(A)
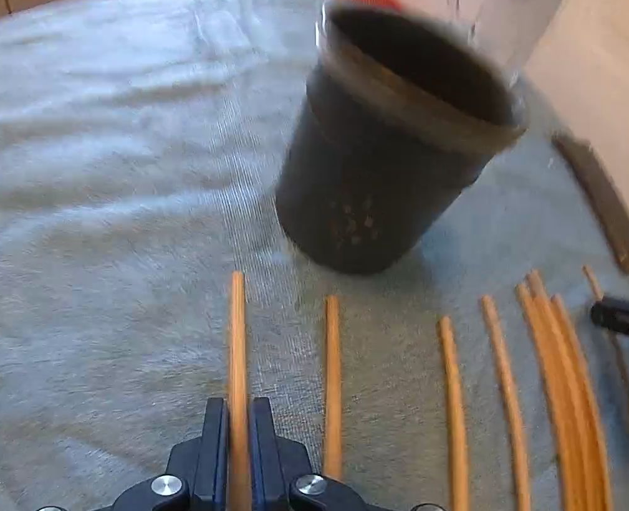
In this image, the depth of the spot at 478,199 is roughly 245 millimetres.
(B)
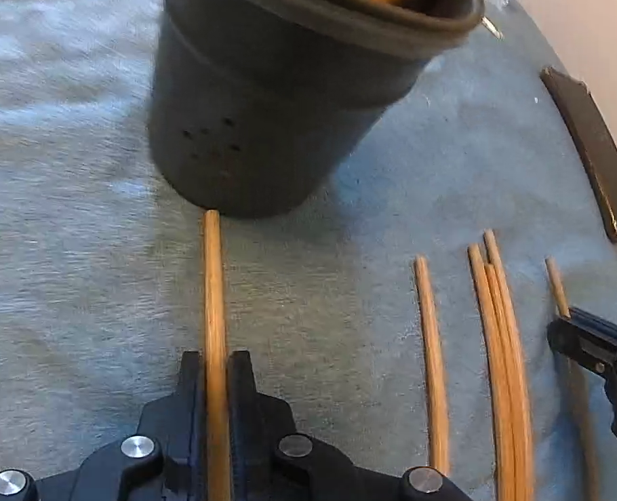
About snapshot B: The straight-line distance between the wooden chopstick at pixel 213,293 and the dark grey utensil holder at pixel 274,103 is 67 millimetres.
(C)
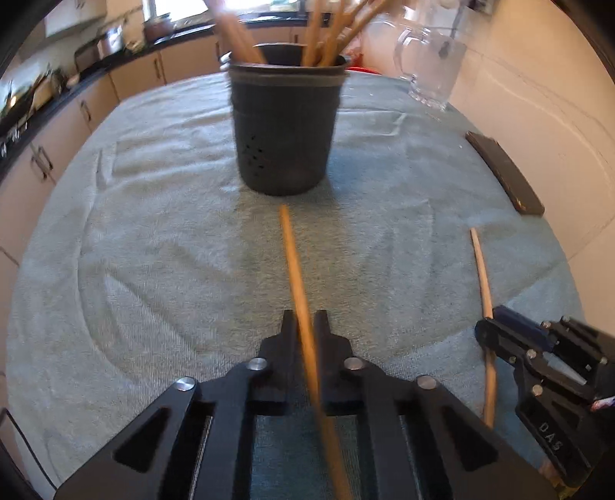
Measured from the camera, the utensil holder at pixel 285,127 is 114 millimetres away.
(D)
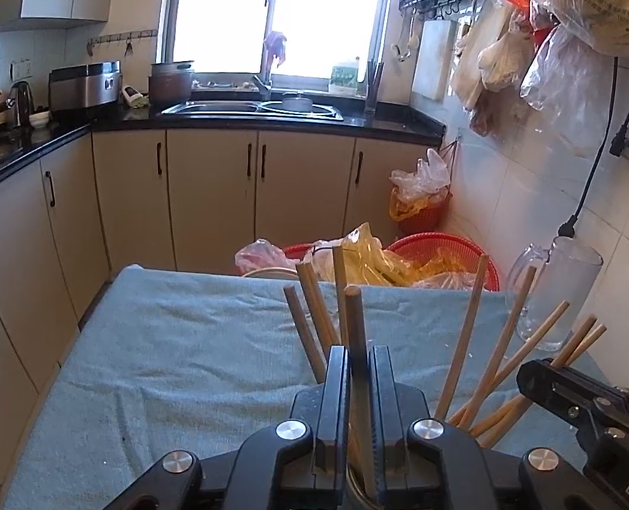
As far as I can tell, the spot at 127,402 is 316 millimetres from the camera.
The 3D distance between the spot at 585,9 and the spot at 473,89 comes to 524 millimetres.
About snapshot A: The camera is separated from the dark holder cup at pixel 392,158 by 123 millimetres.
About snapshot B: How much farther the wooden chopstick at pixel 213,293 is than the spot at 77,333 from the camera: 20 millimetres.
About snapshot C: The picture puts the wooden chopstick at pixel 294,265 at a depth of 138 millimetres.
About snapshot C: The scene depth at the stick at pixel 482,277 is 141 millimetres.
